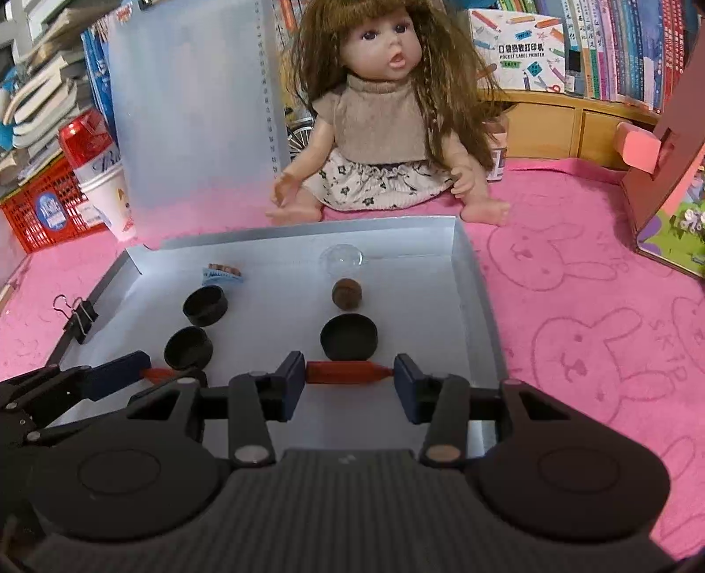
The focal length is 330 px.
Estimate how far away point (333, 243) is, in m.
0.243
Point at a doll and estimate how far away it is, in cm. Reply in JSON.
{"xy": [384, 132], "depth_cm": 27.5}
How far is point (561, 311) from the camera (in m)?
0.186
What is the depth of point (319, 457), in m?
0.055
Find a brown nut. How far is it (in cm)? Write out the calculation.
Location: (347, 293)
Opposite edges: (346, 278), (346, 311)
Apparent span = 311 − 278 = 33 px
True span ≈ 2.1 cm
Distance = focal length × true span / apparent span = 330 × 2.1 / 33 = 21.0 cm
